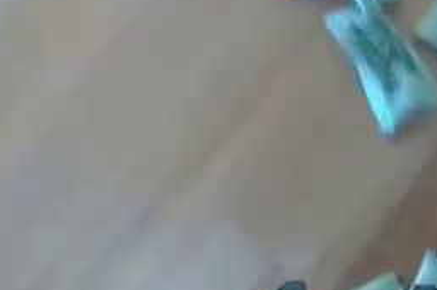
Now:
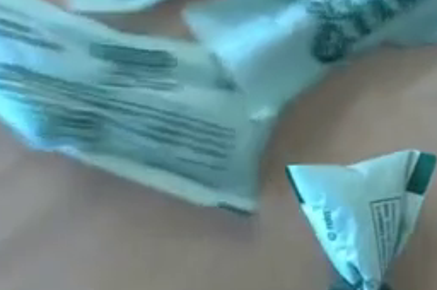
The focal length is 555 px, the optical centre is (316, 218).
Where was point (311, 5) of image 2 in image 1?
out of view
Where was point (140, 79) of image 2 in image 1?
out of view
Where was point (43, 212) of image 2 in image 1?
[309, 21]
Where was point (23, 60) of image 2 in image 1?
out of view
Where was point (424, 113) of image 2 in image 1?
out of view
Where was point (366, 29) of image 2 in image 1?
out of view
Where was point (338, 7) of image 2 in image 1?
out of view
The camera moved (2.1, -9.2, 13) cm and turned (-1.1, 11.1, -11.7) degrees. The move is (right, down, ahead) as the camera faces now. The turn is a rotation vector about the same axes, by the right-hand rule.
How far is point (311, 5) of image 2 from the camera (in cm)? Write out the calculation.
Same point in image 1: out of view, so can't triangulate
Estimated depth ≈ 9.9 cm
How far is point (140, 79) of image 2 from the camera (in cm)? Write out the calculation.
Same point in image 1: out of view, so can't triangulate
Estimated depth ≈ 9.8 cm
